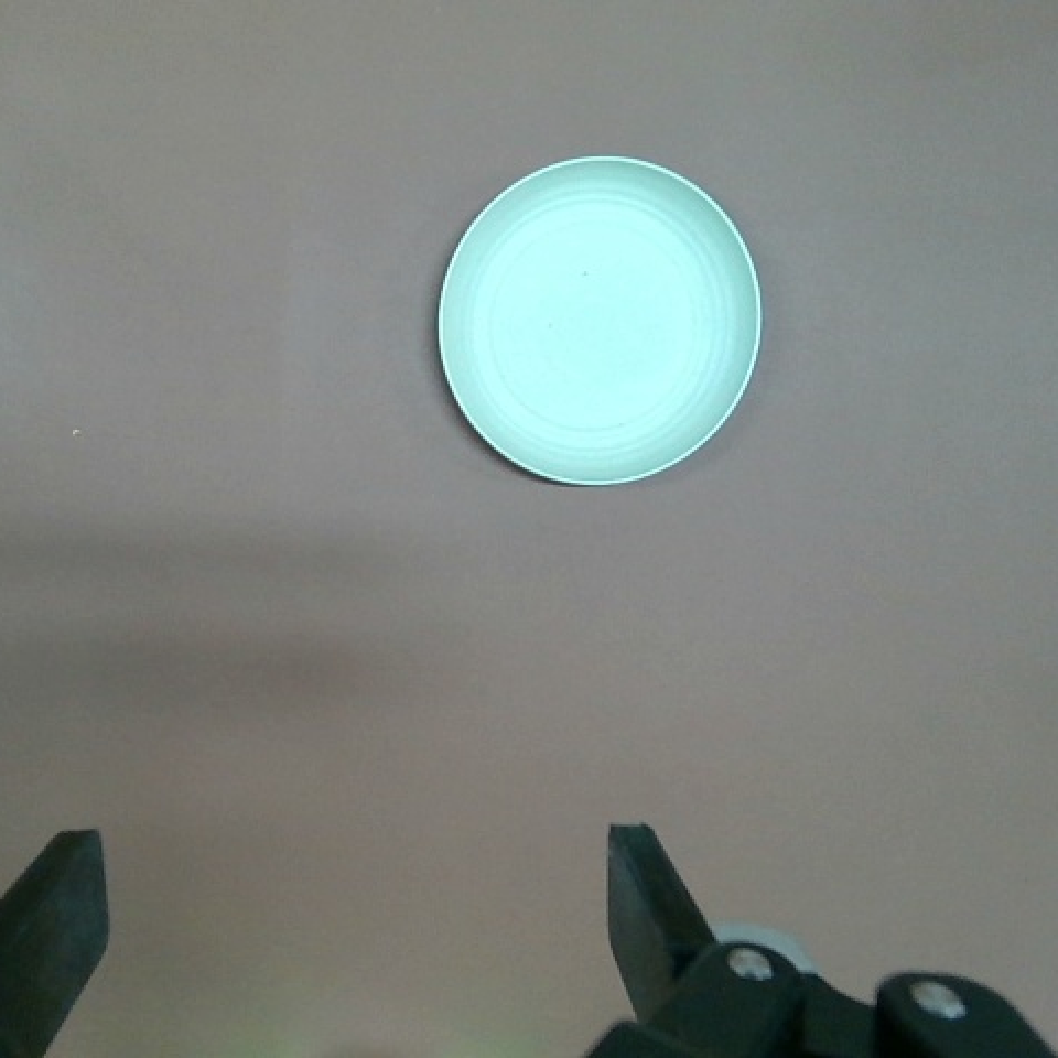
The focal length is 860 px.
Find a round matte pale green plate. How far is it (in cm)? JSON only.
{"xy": [600, 292], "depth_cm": 60.4}
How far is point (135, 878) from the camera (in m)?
0.674
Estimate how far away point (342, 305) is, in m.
0.615
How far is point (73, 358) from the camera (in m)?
0.625
